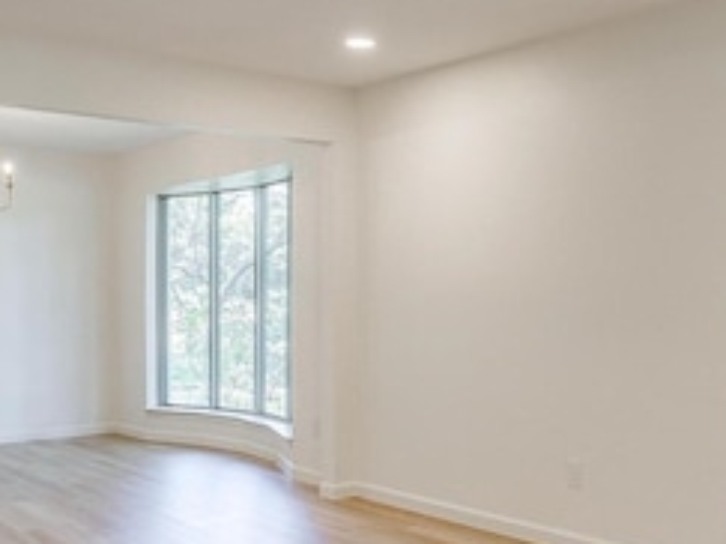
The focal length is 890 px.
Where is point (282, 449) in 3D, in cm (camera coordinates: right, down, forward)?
(-54, 133, 676)

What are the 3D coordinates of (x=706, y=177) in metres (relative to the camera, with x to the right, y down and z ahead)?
(1.48, -0.41, 3.63)

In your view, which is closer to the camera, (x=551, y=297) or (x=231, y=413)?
(x=551, y=297)

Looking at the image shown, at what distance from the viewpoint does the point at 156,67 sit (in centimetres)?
501

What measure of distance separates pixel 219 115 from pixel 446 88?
1.26m

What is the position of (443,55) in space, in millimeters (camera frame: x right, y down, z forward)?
(465, -1157, 4810)

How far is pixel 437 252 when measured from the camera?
5.06m

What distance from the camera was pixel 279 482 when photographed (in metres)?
6.22

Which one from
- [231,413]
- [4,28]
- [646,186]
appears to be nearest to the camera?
[646,186]

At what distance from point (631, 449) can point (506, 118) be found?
184 cm

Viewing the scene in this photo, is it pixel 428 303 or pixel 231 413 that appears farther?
pixel 231 413

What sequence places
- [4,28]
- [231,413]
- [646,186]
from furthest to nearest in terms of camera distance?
[231,413] → [4,28] → [646,186]

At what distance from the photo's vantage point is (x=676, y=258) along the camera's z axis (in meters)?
3.74

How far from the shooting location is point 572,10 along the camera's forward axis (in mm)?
3967

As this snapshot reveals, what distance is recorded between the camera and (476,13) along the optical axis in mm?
4069

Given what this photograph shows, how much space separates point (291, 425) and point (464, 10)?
3.75m

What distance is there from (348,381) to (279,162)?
1.89 m

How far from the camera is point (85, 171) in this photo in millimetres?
8861

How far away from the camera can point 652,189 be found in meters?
3.85

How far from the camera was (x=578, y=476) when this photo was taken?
418 centimetres

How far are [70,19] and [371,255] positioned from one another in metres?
2.09

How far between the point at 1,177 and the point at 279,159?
2.98 meters

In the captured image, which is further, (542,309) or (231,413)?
(231,413)
